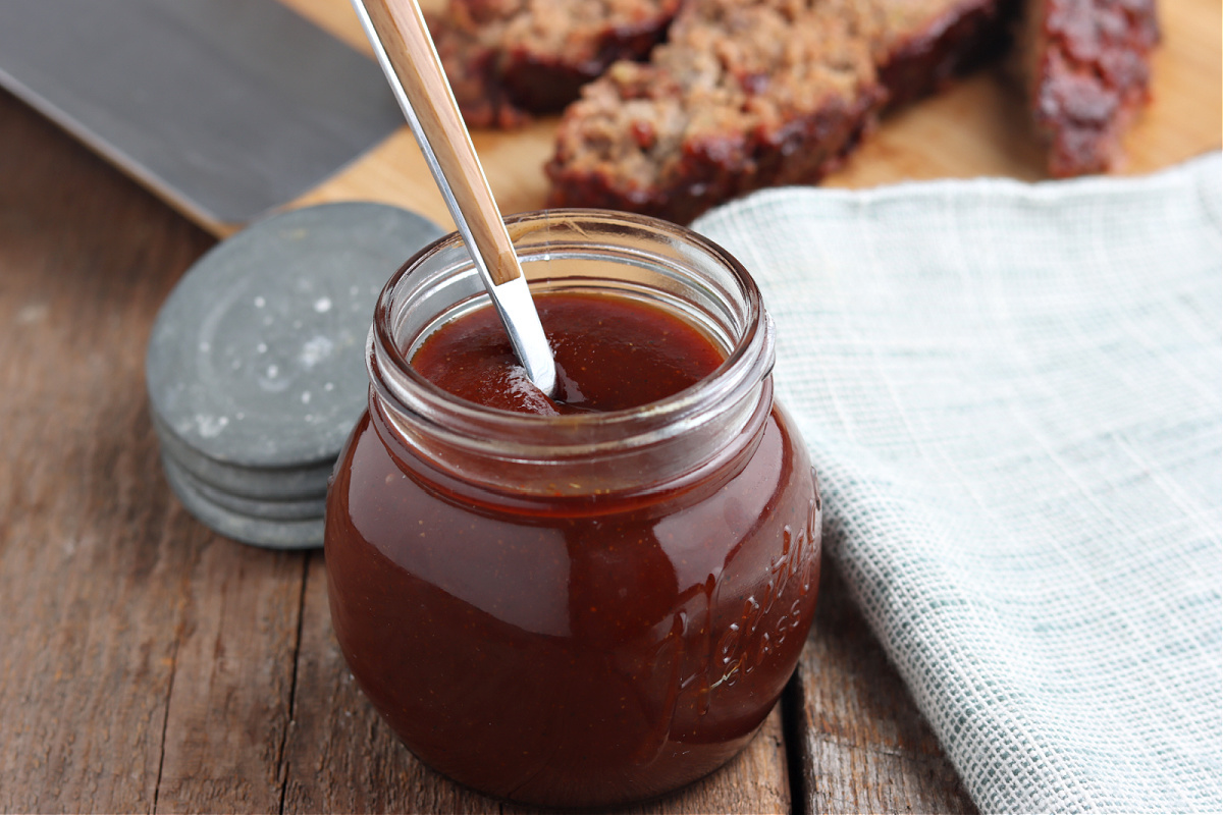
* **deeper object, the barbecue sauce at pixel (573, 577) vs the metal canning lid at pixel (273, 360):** the metal canning lid
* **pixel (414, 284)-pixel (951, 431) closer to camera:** pixel (414, 284)
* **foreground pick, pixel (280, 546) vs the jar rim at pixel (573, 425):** the jar rim at pixel (573, 425)
